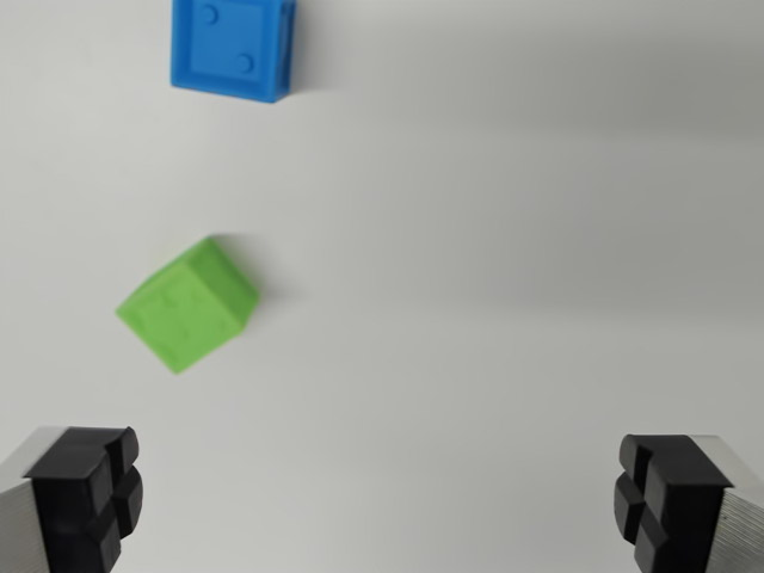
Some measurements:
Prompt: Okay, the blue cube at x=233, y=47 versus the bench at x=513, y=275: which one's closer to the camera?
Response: the blue cube

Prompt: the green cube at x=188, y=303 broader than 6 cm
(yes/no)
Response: yes

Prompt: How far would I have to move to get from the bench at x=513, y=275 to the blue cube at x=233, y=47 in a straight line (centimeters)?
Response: Estimated: 22.1 cm.

